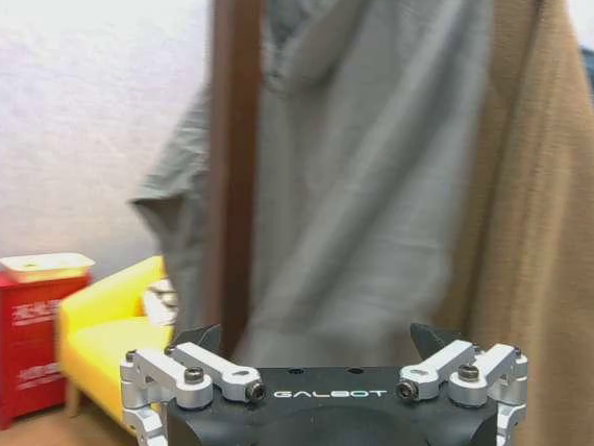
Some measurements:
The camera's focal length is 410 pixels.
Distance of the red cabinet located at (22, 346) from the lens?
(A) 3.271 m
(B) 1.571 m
B

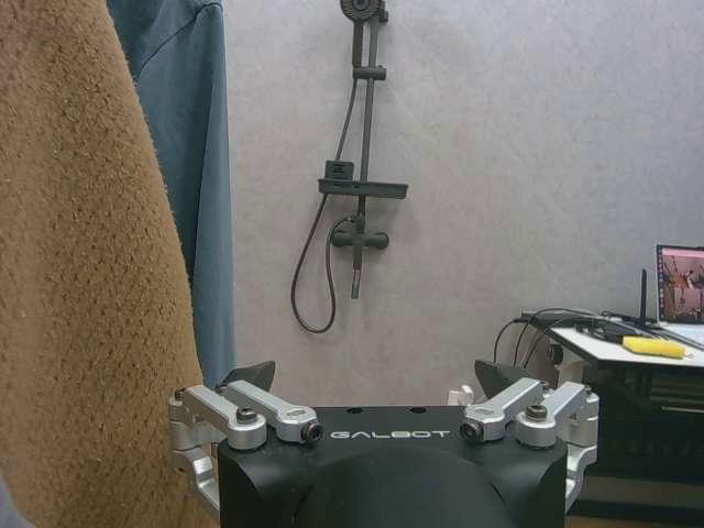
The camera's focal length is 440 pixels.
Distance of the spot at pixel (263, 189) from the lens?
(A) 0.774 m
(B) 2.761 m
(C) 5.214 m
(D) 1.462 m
D

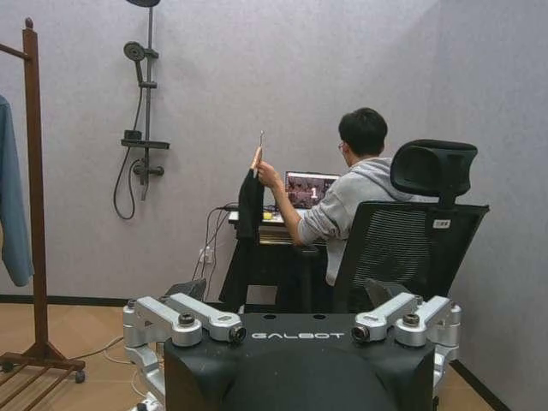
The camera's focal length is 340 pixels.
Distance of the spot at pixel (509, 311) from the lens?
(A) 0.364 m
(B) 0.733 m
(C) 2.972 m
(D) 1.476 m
D

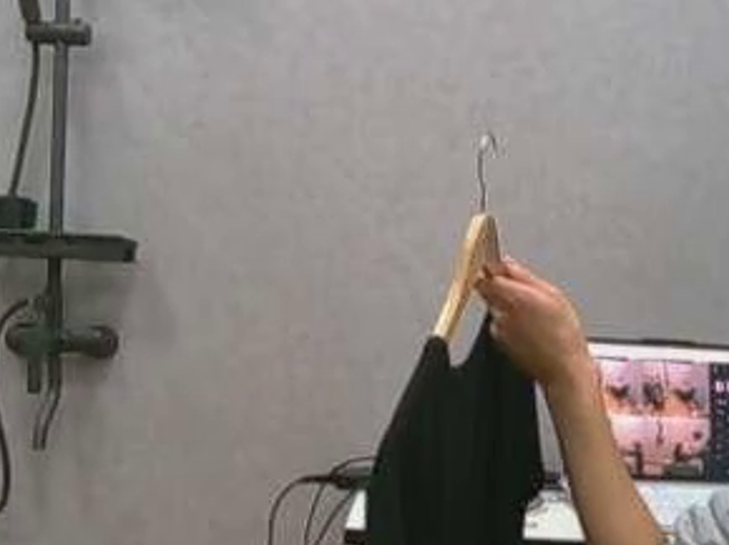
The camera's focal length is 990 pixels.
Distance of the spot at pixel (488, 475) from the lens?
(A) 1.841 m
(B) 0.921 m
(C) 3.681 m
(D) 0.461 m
B

